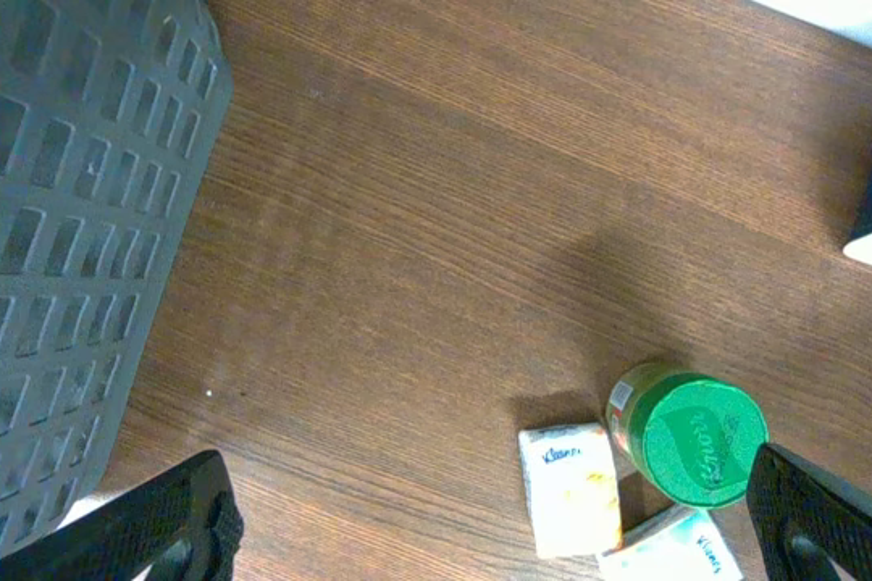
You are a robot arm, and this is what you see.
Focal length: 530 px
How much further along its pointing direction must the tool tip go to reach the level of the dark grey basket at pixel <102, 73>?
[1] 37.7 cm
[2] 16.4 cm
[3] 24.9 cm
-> [2]
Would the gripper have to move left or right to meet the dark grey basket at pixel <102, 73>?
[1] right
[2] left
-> [2]
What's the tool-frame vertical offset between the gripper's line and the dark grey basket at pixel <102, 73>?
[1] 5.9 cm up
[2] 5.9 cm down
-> [1]
